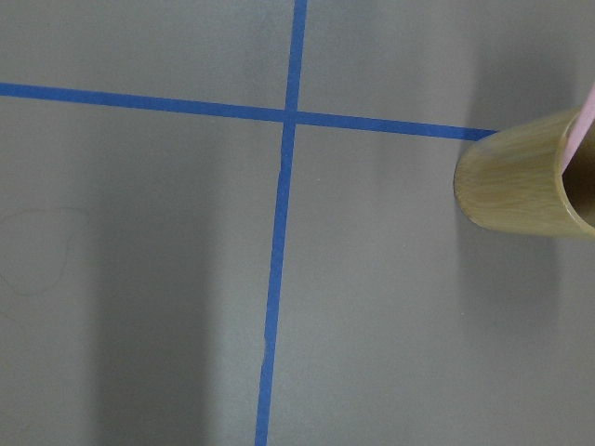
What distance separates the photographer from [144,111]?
0.345 m

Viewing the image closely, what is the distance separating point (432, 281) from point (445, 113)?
0.458 feet

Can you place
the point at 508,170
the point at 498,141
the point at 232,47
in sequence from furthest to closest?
the point at 232,47 > the point at 498,141 > the point at 508,170

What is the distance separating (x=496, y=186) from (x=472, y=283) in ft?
0.352

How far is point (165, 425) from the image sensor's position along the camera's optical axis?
1.163 ft

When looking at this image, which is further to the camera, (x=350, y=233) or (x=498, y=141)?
(x=350, y=233)

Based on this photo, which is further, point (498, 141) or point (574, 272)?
point (574, 272)

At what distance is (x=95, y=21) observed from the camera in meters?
0.340

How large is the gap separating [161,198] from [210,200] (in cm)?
4.0

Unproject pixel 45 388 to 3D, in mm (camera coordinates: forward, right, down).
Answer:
(349, -207, 136)

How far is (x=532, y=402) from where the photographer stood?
14.52 inches

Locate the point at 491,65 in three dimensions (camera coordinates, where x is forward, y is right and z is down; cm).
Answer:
(35.6, 16.0, -12.9)

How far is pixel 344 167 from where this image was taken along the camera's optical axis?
0.354 meters

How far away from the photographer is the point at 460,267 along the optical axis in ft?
1.186

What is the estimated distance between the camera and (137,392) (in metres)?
0.353

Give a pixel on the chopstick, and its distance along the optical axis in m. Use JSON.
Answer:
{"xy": [582, 124], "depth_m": 0.226}

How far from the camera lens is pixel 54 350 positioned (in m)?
0.349

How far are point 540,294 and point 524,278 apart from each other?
2.0 cm
